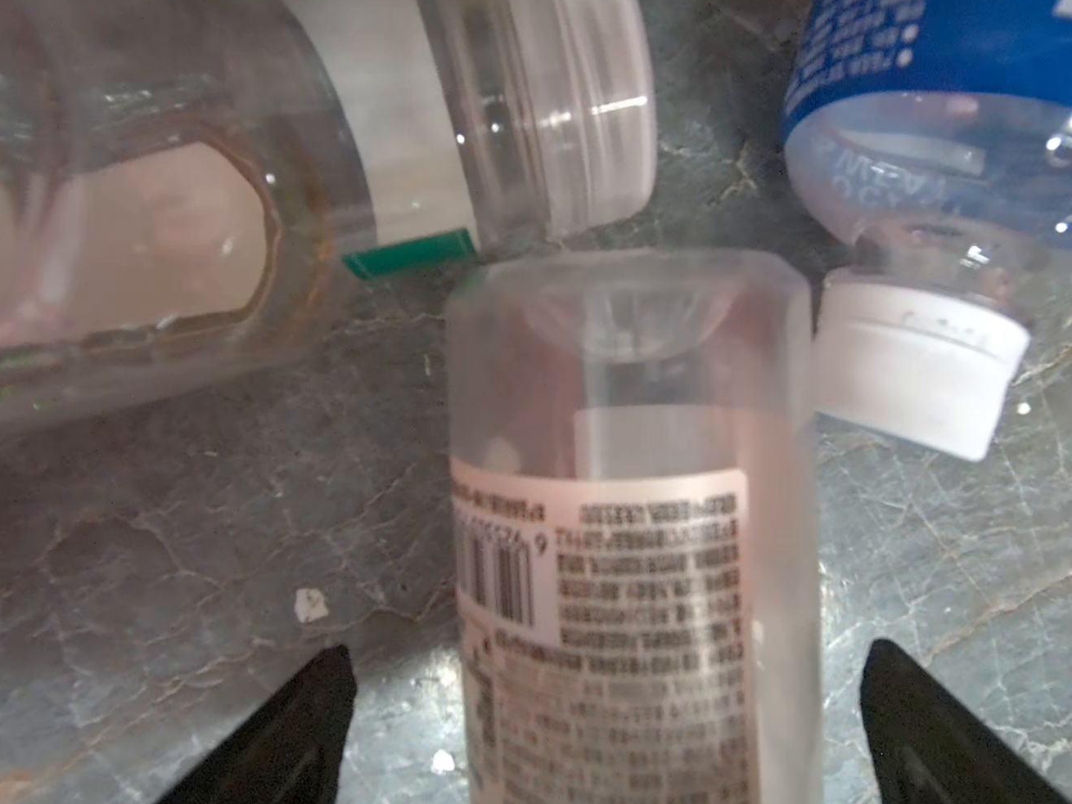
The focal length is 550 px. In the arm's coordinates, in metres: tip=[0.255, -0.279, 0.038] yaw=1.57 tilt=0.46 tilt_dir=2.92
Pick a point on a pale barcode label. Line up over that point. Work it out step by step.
Pale barcode label: pixel (614, 643)
Spot straight below the gripper: (602, 679)
Gap right in the image ≈ -0.002 m
Gap up in the image ≈ 0.019 m
Image right, in the arm's axes = (cos(yaw), sin(yaw)) = (cos(1.57), sin(1.57)) = (0.001, 1.000)
Image up, in the arm's axes = (-sin(yaw), cos(yaw)) = (-1.000, 0.001)
Move = gap right * image right + gap up * image up = -0.002 * (0.001, 1.000) + 0.019 * (-1.000, 0.001) = (-0.019, -0.002) m
Target = tip + move = (0.255, -0.279) + (-0.019, -0.002) = (0.236, -0.281) m
Distance to move = sqrt((-0.019)^2 + (-0.002)^2) = 0.019 m
Lined up before moving (within 0.02 m)? 0.019 < 0.02, so yes
